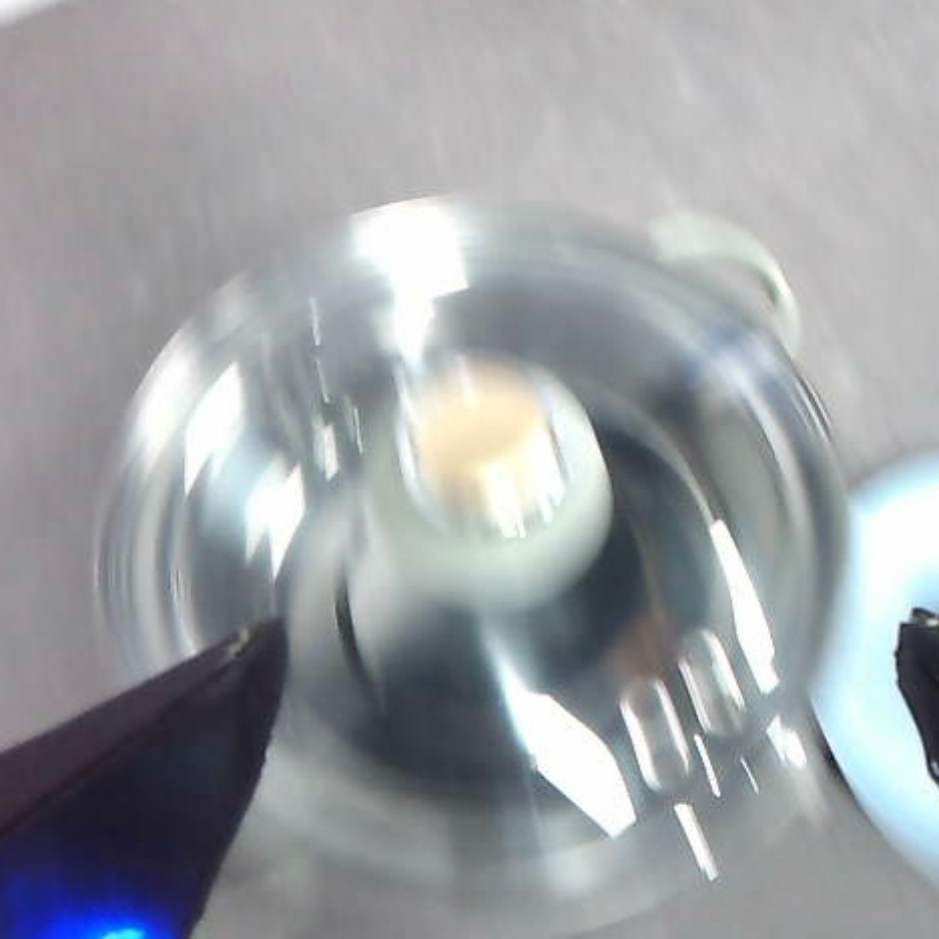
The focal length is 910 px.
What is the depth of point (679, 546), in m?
0.351
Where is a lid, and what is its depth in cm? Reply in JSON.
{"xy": [516, 468], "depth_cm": 24.7}
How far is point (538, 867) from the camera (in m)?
0.266
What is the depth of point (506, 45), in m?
0.559
